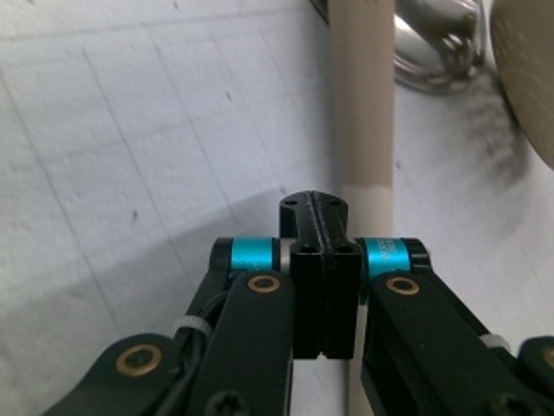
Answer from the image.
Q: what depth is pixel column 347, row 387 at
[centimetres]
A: 10.8 centimetres or so.
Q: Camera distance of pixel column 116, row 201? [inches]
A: The depth is 3.6 inches.
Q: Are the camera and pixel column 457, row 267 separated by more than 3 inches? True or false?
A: true
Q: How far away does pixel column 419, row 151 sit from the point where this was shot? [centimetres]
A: The camera is 15.9 centimetres from pixel column 419, row 151.
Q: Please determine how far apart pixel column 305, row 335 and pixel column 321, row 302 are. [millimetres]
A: Estimated: 7 millimetres.
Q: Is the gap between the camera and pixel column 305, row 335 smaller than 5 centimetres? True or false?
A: false
